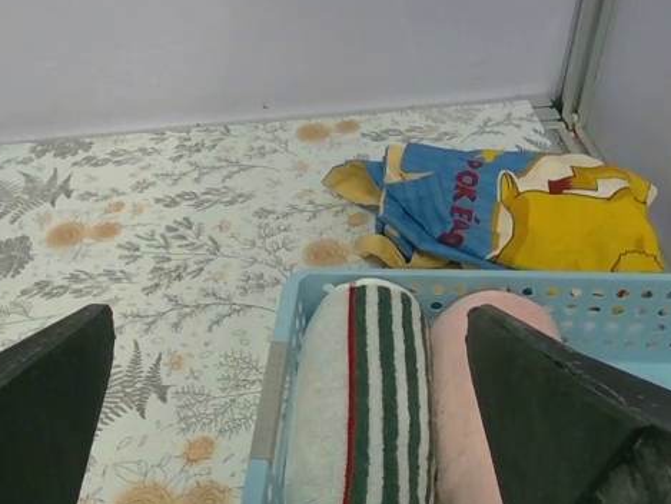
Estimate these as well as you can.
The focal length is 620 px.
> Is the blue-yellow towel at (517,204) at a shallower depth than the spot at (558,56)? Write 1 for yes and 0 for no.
1
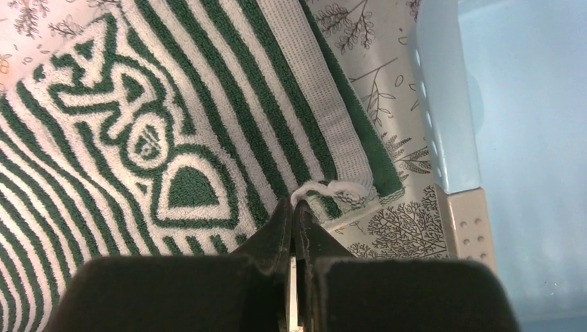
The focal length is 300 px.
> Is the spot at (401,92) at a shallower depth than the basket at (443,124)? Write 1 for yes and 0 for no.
0
